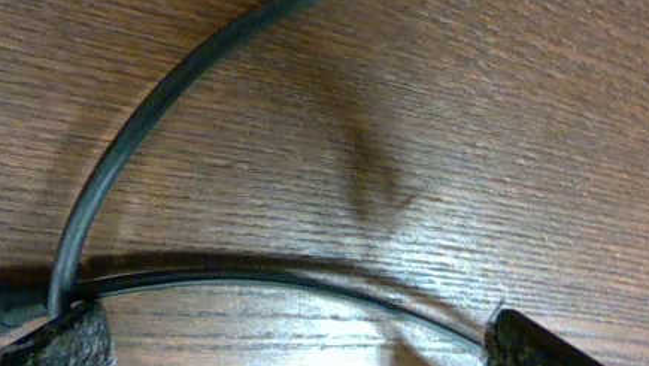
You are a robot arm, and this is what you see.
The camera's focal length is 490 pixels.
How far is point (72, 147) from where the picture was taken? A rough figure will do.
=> 3 inches
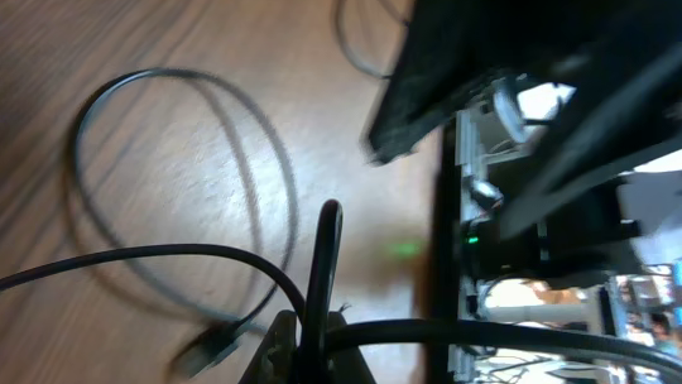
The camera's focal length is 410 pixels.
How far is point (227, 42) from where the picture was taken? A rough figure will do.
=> 10 inches
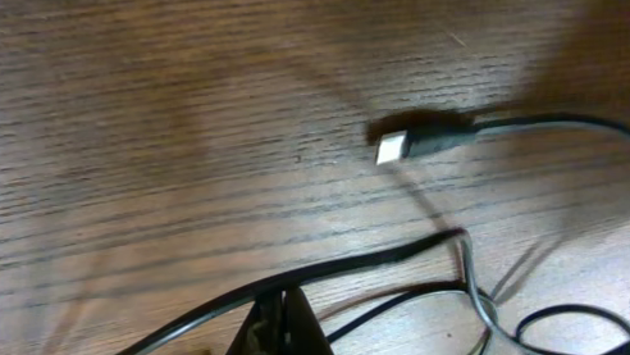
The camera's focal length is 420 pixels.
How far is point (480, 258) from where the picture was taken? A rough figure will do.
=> 7 inches
